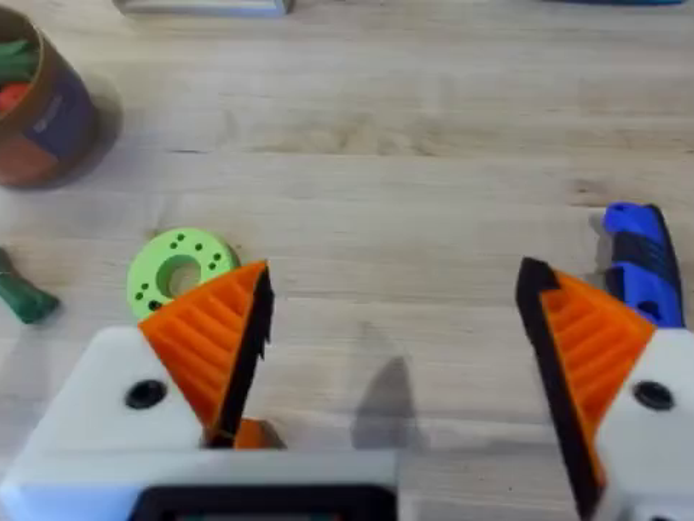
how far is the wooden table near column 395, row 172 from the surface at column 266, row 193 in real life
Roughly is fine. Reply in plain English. It comes to 12cm.
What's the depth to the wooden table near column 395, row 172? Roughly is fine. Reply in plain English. 47cm.
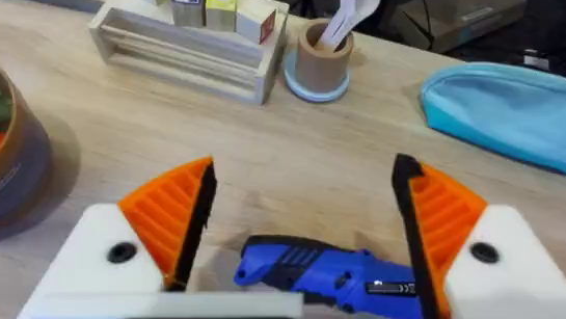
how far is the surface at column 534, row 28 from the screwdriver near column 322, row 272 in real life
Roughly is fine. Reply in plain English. It comes to 212cm.
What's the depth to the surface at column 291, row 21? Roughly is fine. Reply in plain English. 49cm.
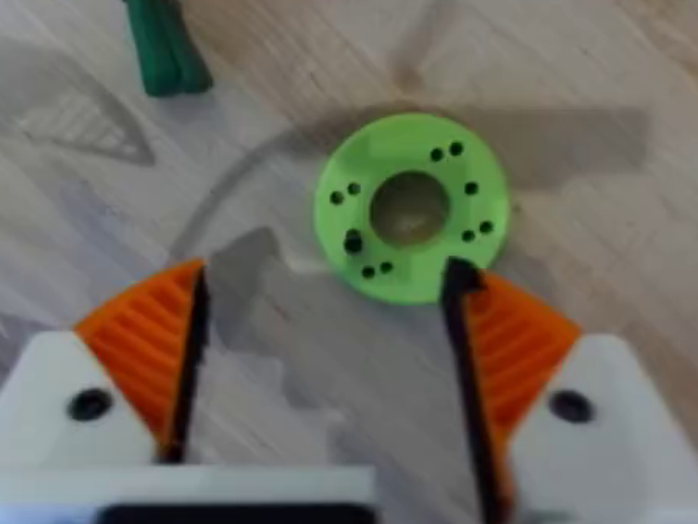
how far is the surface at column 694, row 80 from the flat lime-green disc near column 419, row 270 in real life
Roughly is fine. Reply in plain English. It comes to 15cm.
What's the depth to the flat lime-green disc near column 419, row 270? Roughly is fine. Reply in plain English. 27cm.
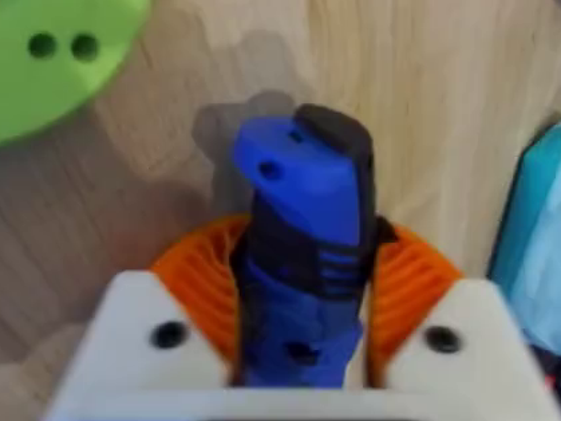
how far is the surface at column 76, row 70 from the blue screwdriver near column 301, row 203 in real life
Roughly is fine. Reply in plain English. It comes to 7cm.
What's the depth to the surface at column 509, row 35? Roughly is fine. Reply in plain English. 27cm.
